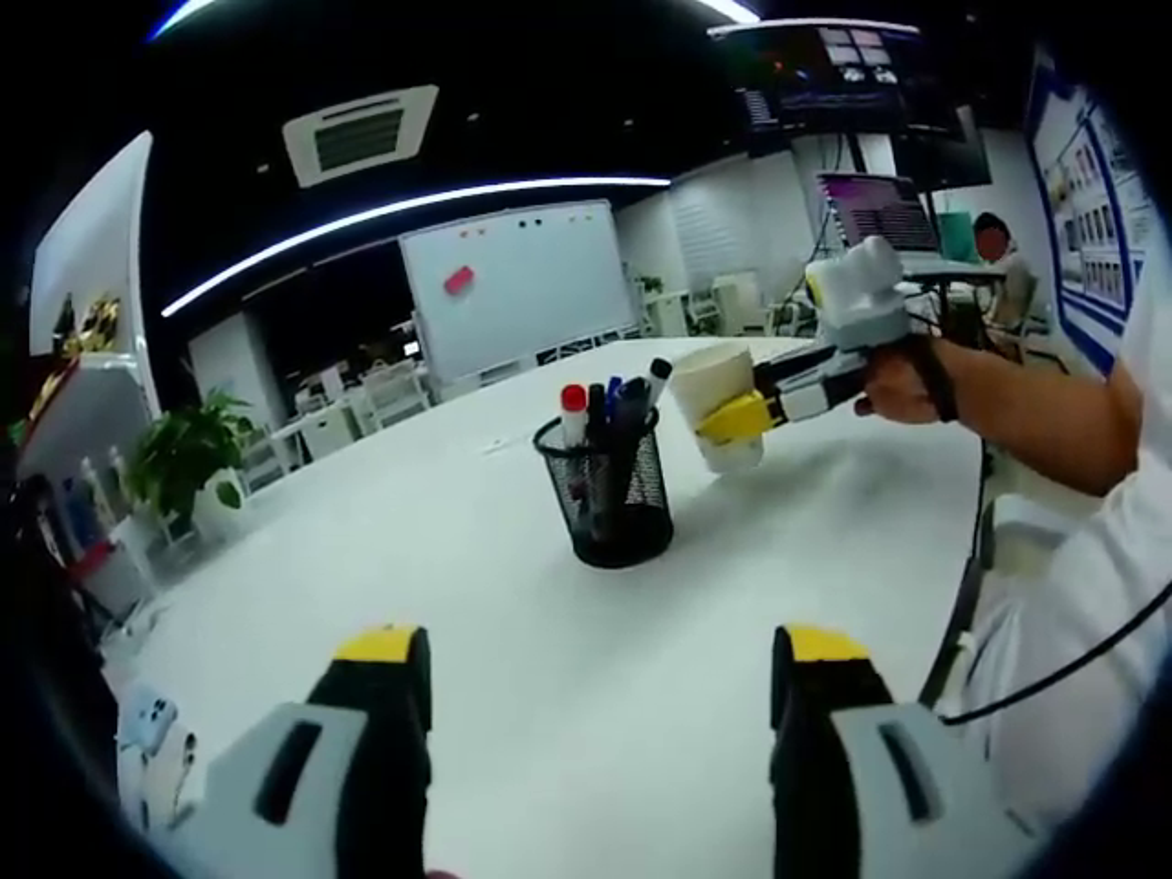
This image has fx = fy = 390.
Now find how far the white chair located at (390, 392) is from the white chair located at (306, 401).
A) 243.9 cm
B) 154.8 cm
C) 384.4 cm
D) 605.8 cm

A

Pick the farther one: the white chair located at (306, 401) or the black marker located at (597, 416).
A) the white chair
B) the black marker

A

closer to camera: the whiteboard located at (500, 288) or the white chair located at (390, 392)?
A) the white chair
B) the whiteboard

B

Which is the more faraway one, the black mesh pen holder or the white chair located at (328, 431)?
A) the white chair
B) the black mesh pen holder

A

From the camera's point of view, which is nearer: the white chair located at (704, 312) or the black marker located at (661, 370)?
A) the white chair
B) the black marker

B

